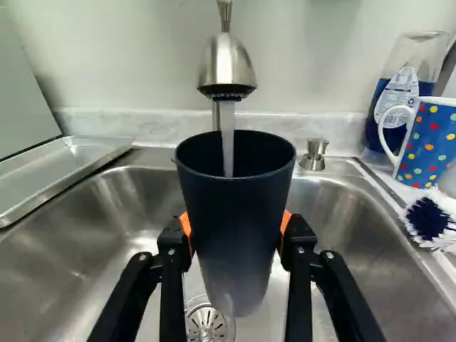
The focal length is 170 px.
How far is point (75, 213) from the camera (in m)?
0.308
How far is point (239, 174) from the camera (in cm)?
16.4
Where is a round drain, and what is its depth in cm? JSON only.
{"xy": [206, 325], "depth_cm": 30.9}
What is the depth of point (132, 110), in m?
0.452
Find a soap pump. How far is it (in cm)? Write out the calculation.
Location: (314, 154)
Endpoints: (310, 170), (316, 137)
Span in the image = sqrt((316 - 310)^2 + (170 - 137)^2) = 34 px
True span ≈ 6.8 cm
Distance = focal length * true span / span in the image = 170 * 6.8 / 34 = 34.0 cm
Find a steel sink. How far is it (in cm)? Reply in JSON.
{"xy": [349, 227], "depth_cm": 30.2}
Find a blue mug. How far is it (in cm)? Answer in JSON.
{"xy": [427, 146], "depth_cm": 25.9}
